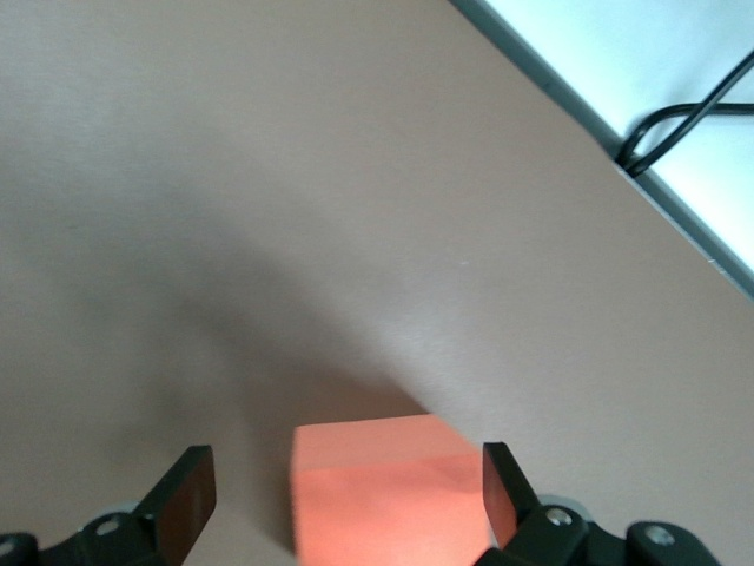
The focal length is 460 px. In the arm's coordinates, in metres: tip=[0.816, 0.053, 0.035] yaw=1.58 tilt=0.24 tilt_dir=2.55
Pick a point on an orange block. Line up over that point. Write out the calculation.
Orange block: pixel (385, 488)
Spot straight below the gripper: (349, 450)
Offset right in the image ≈ 0.010 m
Offset up in the image ≈ -0.007 m
Image right, in the arm's axes = (cos(yaw), sin(yaw)) = (cos(1.58), sin(1.58)) = (-0.009, 1.000)
Image up, in the arm's axes = (-sin(yaw), cos(yaw)) = (-1.000, -0.009)
Move = offset right × image right + offset up × image up = 0.010 × (-0.009, 1.000) + (-0.007) × (-1.000, -0.009) = (0.007, 0.010) m
New position = tip + move = (0.816, 0.053) + (0.007, 0.010) = (0.823, 0.063) m
Distance to move = √(0.007² + 0.010²) = 0.012 m
Already lined up (within 0.02 m)? 0.012 < 0.02, so yes
